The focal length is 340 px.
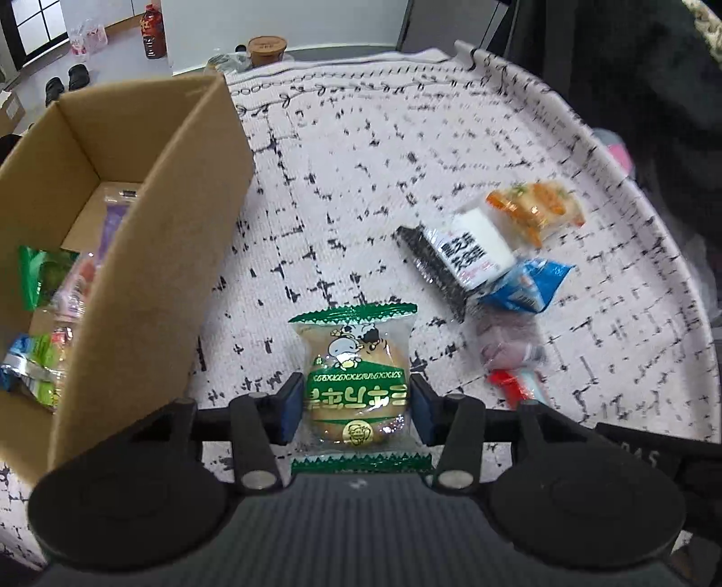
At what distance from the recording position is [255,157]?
24.2 centimetres

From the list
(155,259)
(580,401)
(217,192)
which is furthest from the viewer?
(580,401)

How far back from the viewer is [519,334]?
18.5 centimetres

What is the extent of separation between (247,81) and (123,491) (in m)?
0.358

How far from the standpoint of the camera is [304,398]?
5.01 inches

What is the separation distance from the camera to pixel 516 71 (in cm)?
29.7

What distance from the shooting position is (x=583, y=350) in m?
0.207

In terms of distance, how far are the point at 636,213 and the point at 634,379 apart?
0.150 meters

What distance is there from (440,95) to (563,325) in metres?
0.255

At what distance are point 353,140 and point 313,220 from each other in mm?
89

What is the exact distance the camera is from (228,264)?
205mm

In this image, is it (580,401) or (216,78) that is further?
(580,401)

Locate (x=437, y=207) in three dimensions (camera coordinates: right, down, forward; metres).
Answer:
(0.057, -0.064, 0.240)

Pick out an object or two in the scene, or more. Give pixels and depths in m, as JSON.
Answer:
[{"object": "green-trimmed biscuit packet", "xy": [356, 375], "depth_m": 0.128}]

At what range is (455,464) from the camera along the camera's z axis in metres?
0.065

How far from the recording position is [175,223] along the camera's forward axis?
5.04 inches

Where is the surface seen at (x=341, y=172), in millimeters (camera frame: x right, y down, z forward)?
(-15, -91, 242)

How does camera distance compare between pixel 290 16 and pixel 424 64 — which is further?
pixel 290 16
